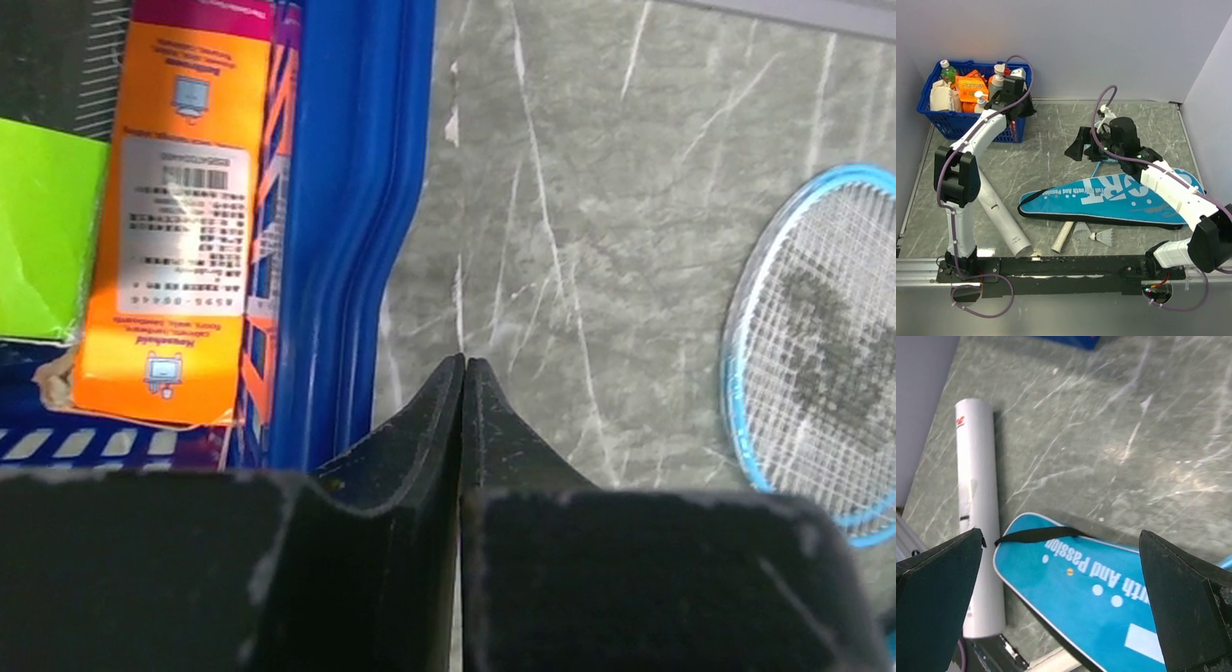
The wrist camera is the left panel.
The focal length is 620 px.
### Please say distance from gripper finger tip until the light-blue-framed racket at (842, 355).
34.4 centimeters

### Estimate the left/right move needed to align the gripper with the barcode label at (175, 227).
Left by 10.2 centimeters

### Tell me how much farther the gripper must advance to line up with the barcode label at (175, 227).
6.8 centimeters

